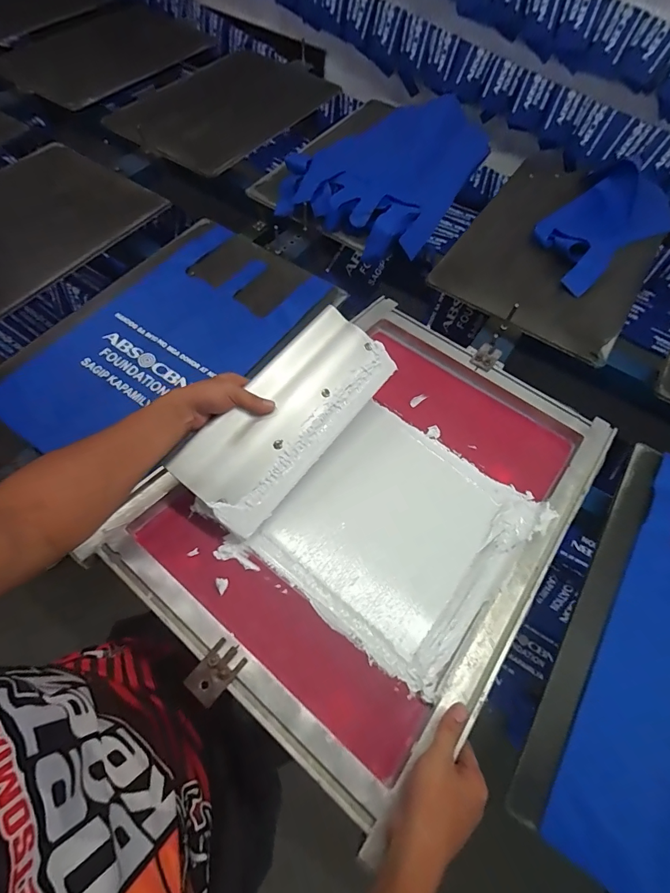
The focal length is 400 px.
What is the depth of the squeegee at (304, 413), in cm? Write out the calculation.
Opposite edges: (203, 504), (370, 337)
Actual size ≈ 33.1 cm
Size in pixels = √((370 − 203)² + (504 − 337)²) = 236 px
Depth = focal length × actual size / size in pixels = 400 × 33.1 / 236 = 56.1 cm
